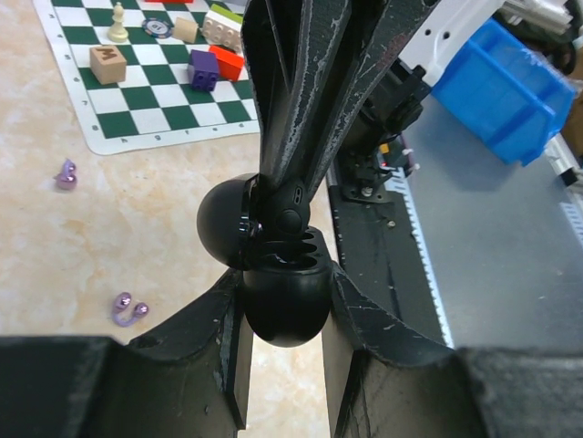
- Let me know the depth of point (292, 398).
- 35.8 centimeters
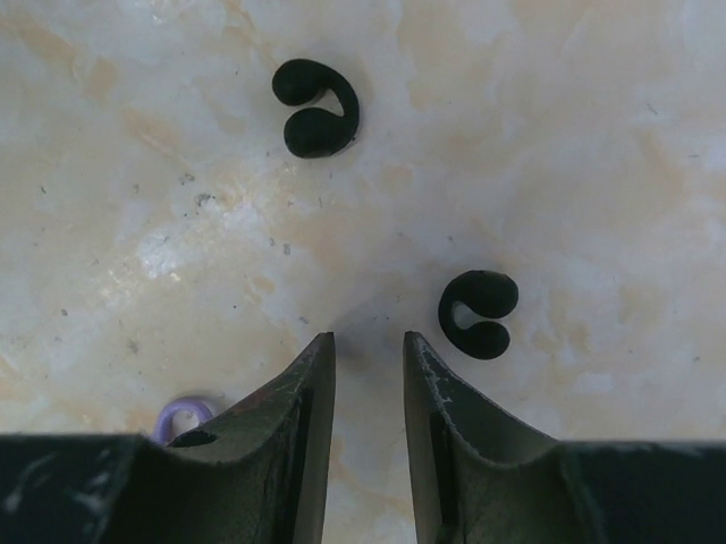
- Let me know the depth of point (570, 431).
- 16.0 centimeters
